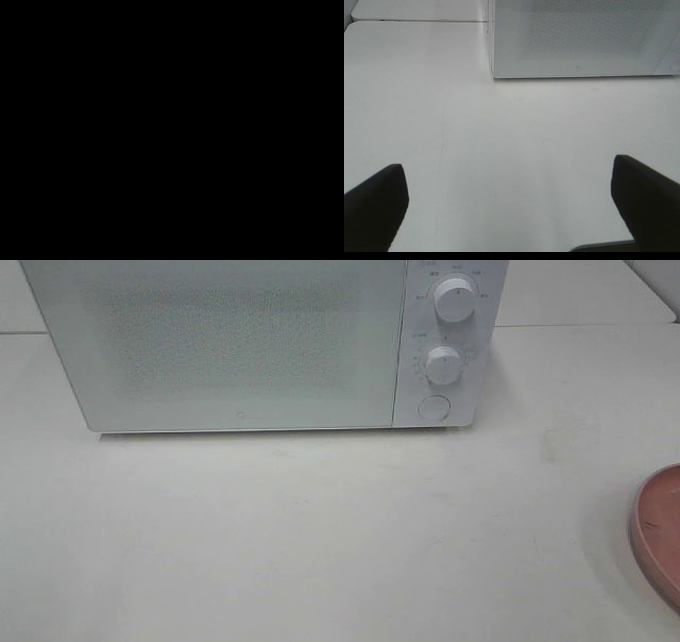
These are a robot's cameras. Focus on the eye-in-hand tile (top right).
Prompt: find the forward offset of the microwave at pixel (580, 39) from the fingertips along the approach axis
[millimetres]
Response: approximately 384 millimetres

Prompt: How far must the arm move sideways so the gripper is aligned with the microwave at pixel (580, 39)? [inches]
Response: 5.2 inches right

